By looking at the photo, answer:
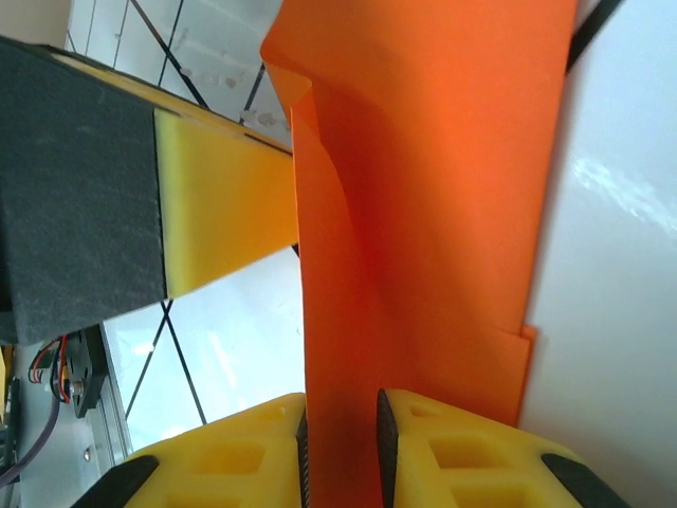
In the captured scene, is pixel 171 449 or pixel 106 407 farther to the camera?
pixel 106 407

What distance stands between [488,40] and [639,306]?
2.29 inches

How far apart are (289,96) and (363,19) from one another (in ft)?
0.117

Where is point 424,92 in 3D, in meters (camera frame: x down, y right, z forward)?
(-0.038, 0.020, 0.094)

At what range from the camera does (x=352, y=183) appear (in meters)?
0.112

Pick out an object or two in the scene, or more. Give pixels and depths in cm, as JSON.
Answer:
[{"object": "sheet", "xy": [444, 192], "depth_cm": 9.1}]

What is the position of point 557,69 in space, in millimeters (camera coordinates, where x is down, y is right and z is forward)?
(-35, 41, 76)

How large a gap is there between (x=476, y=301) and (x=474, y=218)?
17mm

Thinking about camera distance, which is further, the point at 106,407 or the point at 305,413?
the point at 106,407

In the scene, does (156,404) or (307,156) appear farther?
(156,404)

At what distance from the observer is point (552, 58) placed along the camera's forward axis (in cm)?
7.7

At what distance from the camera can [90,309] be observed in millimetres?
82

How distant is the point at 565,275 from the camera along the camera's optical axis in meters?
0.076

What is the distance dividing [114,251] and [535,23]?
9.1cm

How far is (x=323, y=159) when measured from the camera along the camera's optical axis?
0.089 m

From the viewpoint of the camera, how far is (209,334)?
0.596 ft

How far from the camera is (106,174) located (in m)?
0.075

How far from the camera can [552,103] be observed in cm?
7.7
